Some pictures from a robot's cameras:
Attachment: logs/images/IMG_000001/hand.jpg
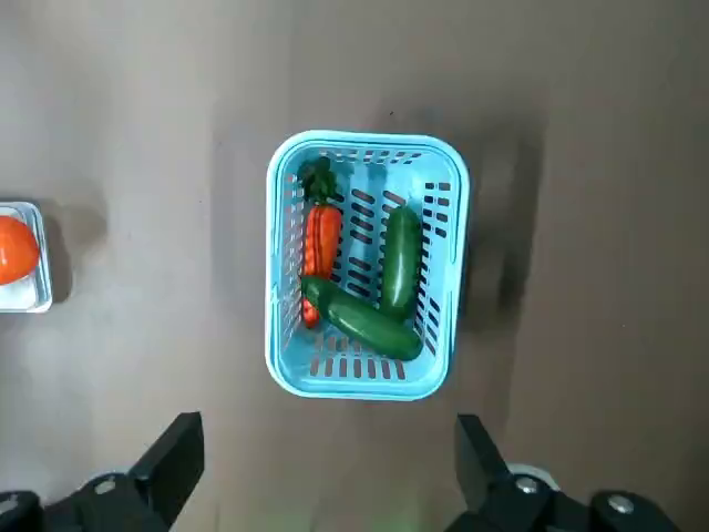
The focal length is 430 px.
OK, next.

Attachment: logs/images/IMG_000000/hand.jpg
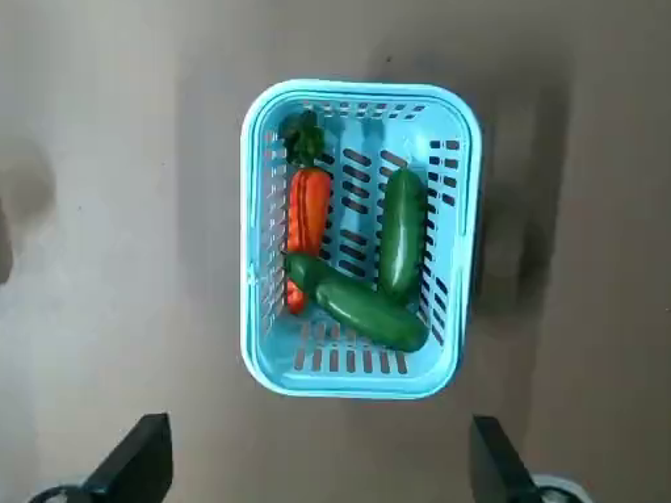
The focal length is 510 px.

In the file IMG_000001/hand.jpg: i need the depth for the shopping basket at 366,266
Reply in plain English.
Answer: The picture puts the shopping basket at 366,266 at a depth of 58.4 centimetres.
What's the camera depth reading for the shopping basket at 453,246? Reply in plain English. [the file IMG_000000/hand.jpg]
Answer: The shopping basket at 453,246 has a depth from the camera of 45.2 centimetres.
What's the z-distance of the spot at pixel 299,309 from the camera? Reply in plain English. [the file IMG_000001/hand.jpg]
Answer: Looking through the camera, the spot at pixel 299,309 is about 56.0 centimetres away.
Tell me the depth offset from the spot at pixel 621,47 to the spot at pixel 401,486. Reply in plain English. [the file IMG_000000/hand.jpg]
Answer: Along the optical axis, the spot at pixel 401,486 is offset behind the spot at pixel 621,47 by 12.1 centimetres.
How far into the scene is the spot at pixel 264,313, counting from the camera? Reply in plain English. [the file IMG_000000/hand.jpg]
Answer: Relative to the camera, the spot at pixel 264,313 sits at a depth of 48.9 centimetres.
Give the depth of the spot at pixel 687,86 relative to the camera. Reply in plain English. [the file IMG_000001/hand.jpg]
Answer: The estimated depth of the spot at pixel 687,86 from the camera is 54.5 centimetres.
